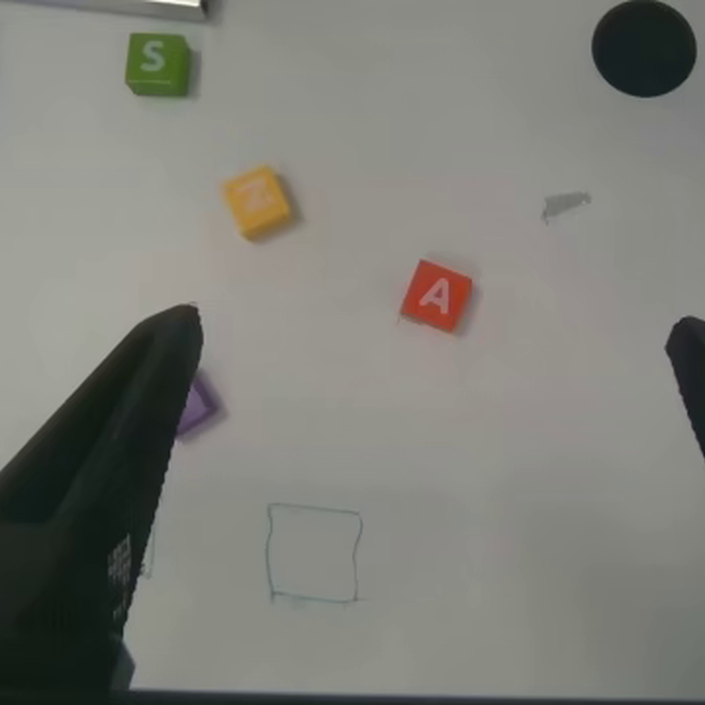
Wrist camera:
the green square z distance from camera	347 mm
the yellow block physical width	29 mm
